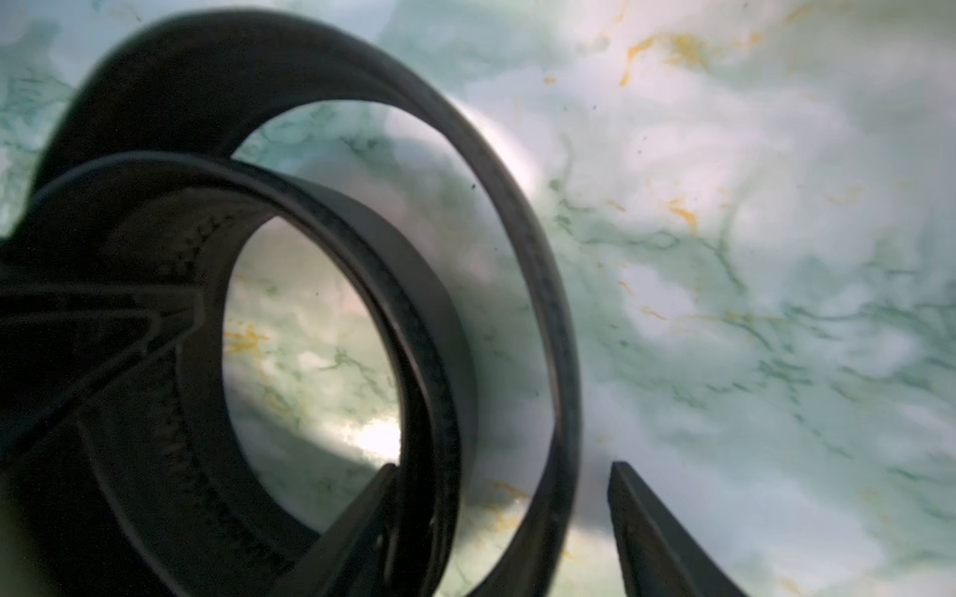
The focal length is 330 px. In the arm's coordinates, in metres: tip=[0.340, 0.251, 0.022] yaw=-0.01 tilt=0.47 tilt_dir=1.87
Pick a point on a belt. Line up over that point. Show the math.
Belt: pixel (155, 68)
Where the gripper would land: (504, 461)
Error right in the picture ≈ -0.096 m
Error up in the picture ≈ 0.108 m
Picture right, in the arm's axes = (cos(yaw), sin(yaw)) = (cos(-0.01), sin(-0.01)) = (1.000, -0.010)
Picture up, in the arm's axes = (-sin(yaw), cos(yaw)) = (0.010, 1.000)
Move = error right × picture right + error up × picture up = -0.096 × (1.000, -0.010) + 0.108 × (0.010, 1.000) = (-0.095, 0.109) m
Target = tip + move = (0.340, 0.251) + (-0.095, 0.109) = (0.245, 0.360) m
Length of the move = √((-0.095)² + 0.109²) = 0.145 m
Lined up before moving (within 0.02 m)? 0.145 ≥ 0.02, so no
